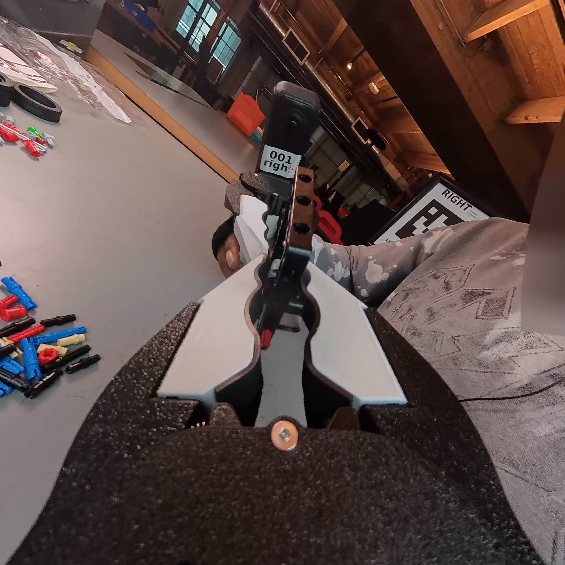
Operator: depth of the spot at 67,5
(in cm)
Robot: roughly 40.0cm
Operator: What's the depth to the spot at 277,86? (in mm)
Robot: roughly 202mm
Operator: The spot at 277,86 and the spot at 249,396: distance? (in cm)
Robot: roughly 24.0cm
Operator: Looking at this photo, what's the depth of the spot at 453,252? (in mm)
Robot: roughly 345mm
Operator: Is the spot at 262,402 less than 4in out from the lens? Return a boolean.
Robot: false
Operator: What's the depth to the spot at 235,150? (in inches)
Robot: roughly 35.5in
